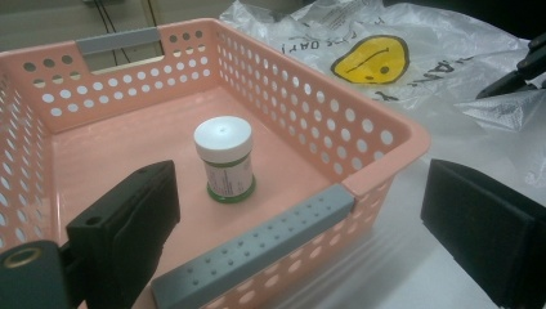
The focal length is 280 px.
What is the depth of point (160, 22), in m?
1.388
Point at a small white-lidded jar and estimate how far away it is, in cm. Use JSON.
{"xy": [222, 135], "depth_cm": 19.3}
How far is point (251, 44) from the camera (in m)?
0.263
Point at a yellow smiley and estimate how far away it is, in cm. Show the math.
Location: (374, 63)
Edges: (338, 59), (408, 59)
Size in the image = 408 − 338 = 70 px
Physical size ≈ 9.6 cm
Distance = focal length × physical size ÷ size in the image = 280 × 9.6 ÷ 70 = 38.4 cm
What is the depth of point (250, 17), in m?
0.342
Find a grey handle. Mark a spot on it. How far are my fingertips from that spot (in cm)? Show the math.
Where the fingertips would meet: pixel (297, 173), depth ≈ 11.4 cm
Grey handle: pixel (115, 41), depth ≈ 28.7 cm
Ahead = object depth − fingertip depth = 28.7 − 11.4 = 17.3 cm
Right of the fingertips ≈ -17.3 cm
Down from the fingertips ≈ -12.4 cm
Total distance = √(ahead² + right² + down²) = √(17.3² + (-17.3)² + (-12.4)²) = 27.4 cm
